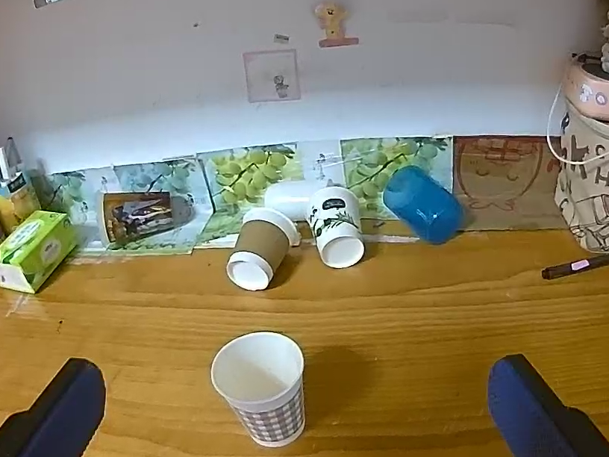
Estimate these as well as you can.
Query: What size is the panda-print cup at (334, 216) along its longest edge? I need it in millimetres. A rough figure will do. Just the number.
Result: 103
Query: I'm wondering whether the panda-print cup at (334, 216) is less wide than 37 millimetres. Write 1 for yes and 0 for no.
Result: 0
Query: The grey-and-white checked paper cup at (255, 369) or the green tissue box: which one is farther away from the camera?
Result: green tissue box
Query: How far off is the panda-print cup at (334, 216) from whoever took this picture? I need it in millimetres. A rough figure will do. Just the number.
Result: 546
